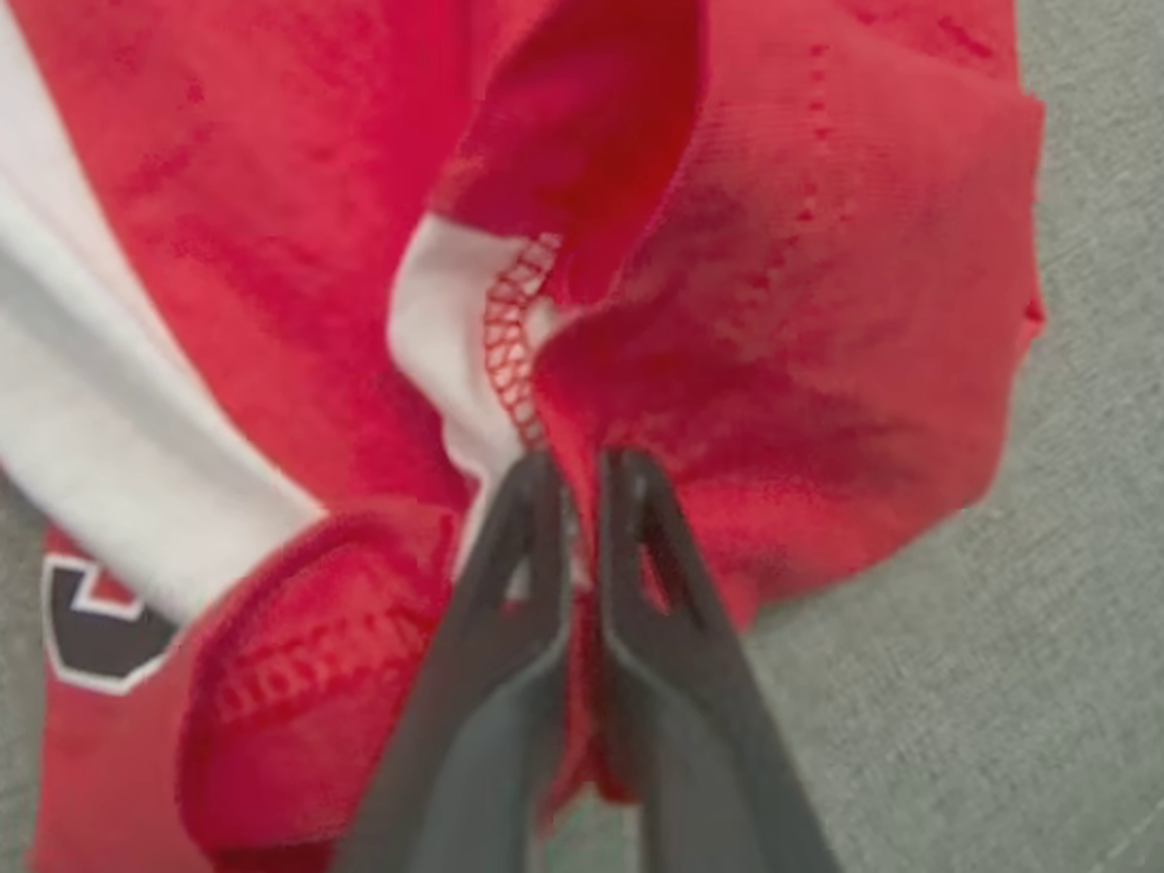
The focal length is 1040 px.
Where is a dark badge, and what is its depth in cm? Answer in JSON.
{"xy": [103, 627], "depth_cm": 10.1}
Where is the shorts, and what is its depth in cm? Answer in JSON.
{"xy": [213, 11], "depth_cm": 11.3}
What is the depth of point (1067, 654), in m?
0.149
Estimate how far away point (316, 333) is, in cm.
11.1
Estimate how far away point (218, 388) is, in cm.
10.5
